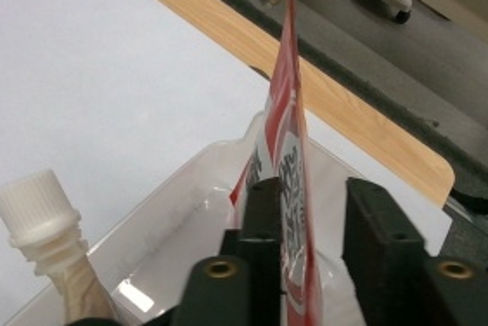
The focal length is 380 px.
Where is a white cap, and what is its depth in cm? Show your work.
Pixel: (38, 214)
Edge pixels: (23, 179), (48, 236)
Size in pixels = √((48 − 23)² + (236 − 179)²) = 62 px
Physical size ≈ 1.7 cm
Depth = focal length × physical size / size in pixels = 380 × 1.7 / 62 = 10.4 cm
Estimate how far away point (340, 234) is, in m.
0.29
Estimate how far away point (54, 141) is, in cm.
29.2
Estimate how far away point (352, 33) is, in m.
1.56
